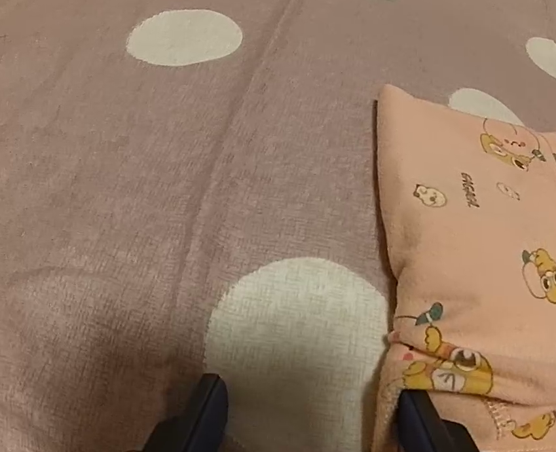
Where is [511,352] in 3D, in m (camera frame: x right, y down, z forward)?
(0.076, 0.039, 0.109)

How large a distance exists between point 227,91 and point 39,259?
115 millimetres

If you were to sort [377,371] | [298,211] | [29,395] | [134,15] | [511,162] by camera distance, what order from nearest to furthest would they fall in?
[29,395] < [377,371] < [298,211] < [511,162] < [134,15]

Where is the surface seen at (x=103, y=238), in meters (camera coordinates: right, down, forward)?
(-0.061, 0.003, 0.133)

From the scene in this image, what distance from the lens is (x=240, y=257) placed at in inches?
5.41

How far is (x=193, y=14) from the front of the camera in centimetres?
23.1

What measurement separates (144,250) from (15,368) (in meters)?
0.060

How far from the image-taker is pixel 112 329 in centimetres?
11.5

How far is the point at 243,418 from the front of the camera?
0.353 feet

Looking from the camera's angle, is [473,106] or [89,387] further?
[473,106]

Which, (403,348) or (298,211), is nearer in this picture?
(403,348)

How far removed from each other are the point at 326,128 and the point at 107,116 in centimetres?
10.1

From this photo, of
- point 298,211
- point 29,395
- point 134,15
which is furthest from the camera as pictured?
point 134,15

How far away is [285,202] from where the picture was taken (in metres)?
0.154

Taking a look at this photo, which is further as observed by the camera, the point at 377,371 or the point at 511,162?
the point at 511,162

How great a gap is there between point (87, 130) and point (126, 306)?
88 millimetres

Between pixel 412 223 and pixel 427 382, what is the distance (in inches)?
2.25

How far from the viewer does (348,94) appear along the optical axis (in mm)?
203

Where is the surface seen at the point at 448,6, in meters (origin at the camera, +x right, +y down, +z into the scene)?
(0.150, -0.210, 0.310)

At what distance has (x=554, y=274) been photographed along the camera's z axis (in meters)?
0.132

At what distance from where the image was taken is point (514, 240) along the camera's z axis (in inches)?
5.36

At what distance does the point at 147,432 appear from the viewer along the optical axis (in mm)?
99
